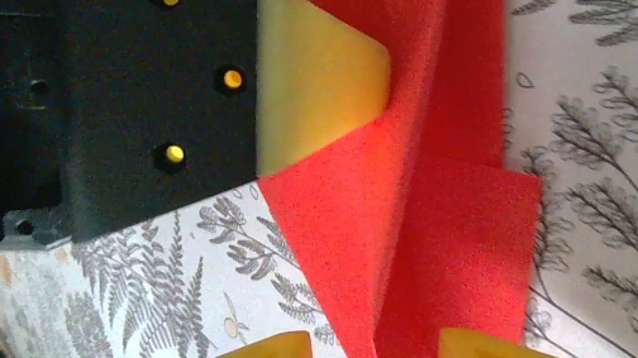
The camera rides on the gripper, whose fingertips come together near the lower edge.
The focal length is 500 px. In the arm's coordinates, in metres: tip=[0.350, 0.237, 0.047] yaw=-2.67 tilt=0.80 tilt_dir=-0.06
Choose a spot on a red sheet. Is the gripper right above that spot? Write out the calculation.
Red sheet: at (406, 223)
Going straight down, the gripper lands at: (464, 307)
Gap right in the image ≈ -0.014 m
Gap up in the image ≈ 0.019 m
Image right, in the arm's axes = (cos(yaw), sin(yaw)) = (cos(-2.67), sin(-2.67)) = (-0.891, -0.454)
Image up, in the arm's axes = (-sin(yaw), cos(yaw)) = (0.454, -0.891)
Move = gap right * image right + gap up * image up = -0.014 * (-0.891, -0.454) + 0.019 * (0.454, -0.891) = (0.021, -0.011) m
Target = tip + move = (0.350, 0.237) + (0.021, -0.011) = (0.371, 0.226) m
Distance to move = sqrt(0.021^2 + (-0.011)^2) = 0.024 m
Lined up (within 0.02 m)? 0.024 >= 0.02, so no
